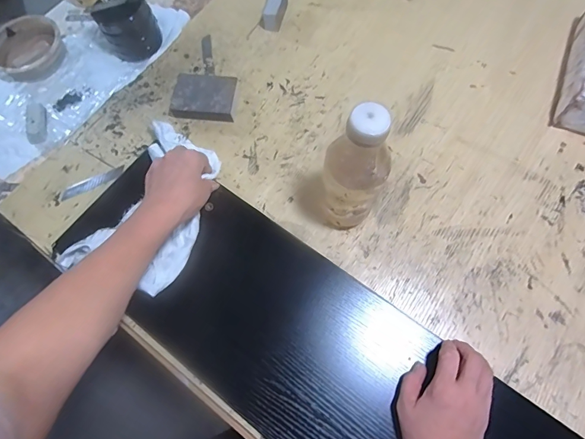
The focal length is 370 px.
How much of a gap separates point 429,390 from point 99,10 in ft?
2.460

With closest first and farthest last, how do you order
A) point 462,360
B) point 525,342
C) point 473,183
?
point 462,360 < point 525,342 < point 473,183

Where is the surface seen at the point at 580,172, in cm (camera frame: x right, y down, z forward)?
(42.2, -6.9, 54.9)

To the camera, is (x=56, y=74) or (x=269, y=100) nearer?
(x=269, y=100)

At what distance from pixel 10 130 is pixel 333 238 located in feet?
1.917

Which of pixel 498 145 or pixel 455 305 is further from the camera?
pixel 498 145

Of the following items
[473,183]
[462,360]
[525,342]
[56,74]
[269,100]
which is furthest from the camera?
[56,74]

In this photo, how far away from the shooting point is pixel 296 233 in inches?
21.11

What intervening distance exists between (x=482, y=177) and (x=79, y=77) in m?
0.713

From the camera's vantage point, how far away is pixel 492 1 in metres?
0.667

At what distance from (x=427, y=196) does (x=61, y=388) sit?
1.595 ft

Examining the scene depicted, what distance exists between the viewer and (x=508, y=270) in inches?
19.70

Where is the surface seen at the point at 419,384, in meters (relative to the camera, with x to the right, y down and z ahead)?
(0.144, 0.188, 0.425)

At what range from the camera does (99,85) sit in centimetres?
66.7

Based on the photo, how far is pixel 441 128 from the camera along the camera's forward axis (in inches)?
22.89

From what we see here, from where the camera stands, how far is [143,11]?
2.059 ft

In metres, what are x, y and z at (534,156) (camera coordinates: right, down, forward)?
(0.361, -0.094, 0.559)

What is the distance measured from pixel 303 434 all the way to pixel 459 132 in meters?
0.478

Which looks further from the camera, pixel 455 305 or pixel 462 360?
pixel 455 305

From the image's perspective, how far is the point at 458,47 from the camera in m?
0.630

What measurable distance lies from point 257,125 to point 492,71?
0.394m

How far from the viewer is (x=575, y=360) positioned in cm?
45.9

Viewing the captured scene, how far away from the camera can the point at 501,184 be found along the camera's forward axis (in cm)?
54.6
